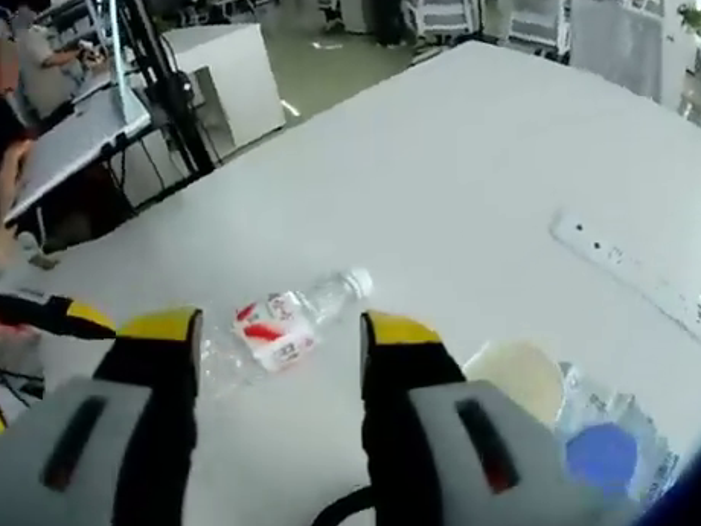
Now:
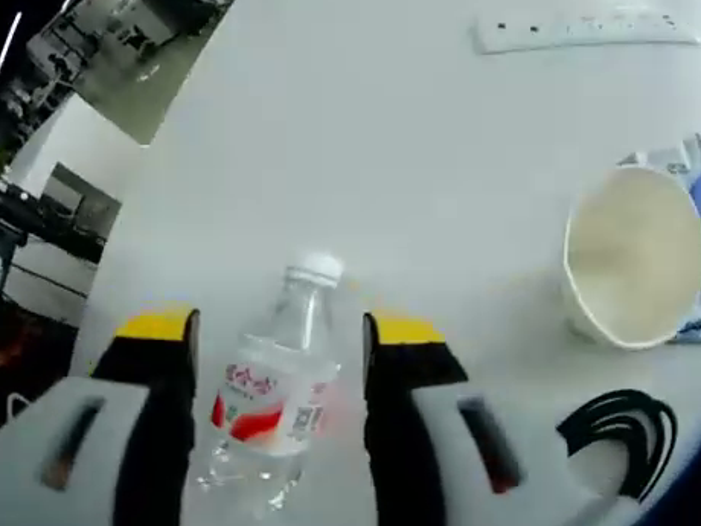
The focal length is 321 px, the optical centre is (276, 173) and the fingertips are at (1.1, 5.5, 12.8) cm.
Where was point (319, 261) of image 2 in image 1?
[362, 276]
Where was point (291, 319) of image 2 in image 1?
[323, 295]
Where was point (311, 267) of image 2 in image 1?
[356, 276]
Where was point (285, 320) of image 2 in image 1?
[319, 294]
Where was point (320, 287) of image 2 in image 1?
[352, 292]
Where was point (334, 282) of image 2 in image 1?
[361, 295]
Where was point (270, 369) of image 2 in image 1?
[295, 310]
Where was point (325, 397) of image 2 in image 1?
[305, 351]
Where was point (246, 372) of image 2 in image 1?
[281, 303]
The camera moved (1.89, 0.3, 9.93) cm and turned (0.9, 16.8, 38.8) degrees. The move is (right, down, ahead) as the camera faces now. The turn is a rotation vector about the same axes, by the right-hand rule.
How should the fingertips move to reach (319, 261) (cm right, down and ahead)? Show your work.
Match in image 1: (362, 276)
Lens distortion: small
Without the rotation = (362, 276) rotated by (-0.9, -16.8, -38.8) degrees = (317, 232)
Parallax in y = 232 - 261 = -29 px
Pixels from centre = 232 - 173 = 59 px
Depth = (focal length × move down - pixels from centre × move ahead) / parallax = (321 × 0.3 - 59 × 9.93) / (-29) = (96.3 - 585.87) / (-29) = -489.57 / (-29) = 16.9 cm
Right of the camera ≈ 2.4 cm
Down from the camera ≈ 4.8 cm
From the fingertips = (right, down, depth) - fingertips = (2.4, 4.8, 16.9) - (1.1, 5.5, 12.8) = (1.3, -0.7, 4.1) cm
Would closing now pinch that exact spot? no
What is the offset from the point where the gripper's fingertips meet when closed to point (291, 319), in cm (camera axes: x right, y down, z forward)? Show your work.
Match in image 1: (323, 295)
Lens distortion: too large to triangulate
Depth by eye ≈ 15.4 cm
Right of the camera ≈ 0.8 cm
Down from the camera ≈ 7.6 cm
From the fingertips = (right, down, depth) - fingertips = (0.8, 7.6, 15.4) - (1.1, 5.5, 12.8) = (-0.3, 2.1, 2.6) cm
Would closing now pinch that exact spot? no
